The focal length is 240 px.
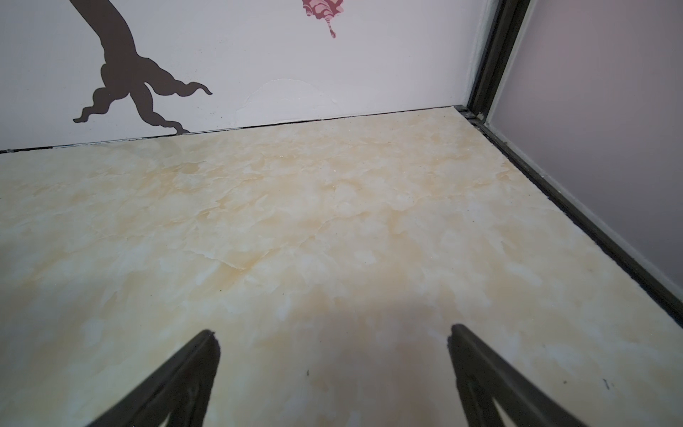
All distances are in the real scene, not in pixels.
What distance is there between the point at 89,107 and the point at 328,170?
0.445 m

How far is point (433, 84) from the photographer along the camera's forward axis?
44.2 centimetres

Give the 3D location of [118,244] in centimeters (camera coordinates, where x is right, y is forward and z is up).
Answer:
(-22.9, 25.6, -3.9)

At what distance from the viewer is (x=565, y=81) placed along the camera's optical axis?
1.024ft

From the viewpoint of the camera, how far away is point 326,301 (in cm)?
20.0

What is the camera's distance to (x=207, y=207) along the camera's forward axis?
11.42 inches

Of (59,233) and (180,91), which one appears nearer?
(59,233)

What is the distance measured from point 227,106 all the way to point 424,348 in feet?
1.493

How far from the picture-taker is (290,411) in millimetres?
151

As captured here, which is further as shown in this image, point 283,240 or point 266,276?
point 283,240

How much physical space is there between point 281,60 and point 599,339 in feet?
1.569

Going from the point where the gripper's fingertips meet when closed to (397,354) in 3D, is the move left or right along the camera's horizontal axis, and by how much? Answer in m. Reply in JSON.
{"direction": "right", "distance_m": 0.045}

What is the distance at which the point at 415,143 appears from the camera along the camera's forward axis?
0.367 metres

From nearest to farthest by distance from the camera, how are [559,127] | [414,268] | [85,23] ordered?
[414,268], [559,127], [85,23]

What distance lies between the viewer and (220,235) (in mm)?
259

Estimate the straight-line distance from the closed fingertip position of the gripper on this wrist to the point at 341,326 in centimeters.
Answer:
9.8

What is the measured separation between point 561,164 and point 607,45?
129 millimetres

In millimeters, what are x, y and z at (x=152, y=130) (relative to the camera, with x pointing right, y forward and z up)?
(-338, 450, 131)

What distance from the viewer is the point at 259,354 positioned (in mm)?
175

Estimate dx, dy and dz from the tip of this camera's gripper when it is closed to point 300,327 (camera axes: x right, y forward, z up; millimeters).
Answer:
(-26, 92, -38)

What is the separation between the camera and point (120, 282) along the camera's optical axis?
22.4cm

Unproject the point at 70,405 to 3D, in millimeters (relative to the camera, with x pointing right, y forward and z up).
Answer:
(-175, 160, -125)

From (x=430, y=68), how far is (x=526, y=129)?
0.598ft

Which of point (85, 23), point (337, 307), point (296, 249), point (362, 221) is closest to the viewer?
point (337, 307)

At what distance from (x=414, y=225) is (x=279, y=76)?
1.087 ft

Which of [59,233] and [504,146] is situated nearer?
[59,233]

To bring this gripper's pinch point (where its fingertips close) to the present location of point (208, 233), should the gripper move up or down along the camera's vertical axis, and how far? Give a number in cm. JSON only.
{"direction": "up", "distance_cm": 2.2}
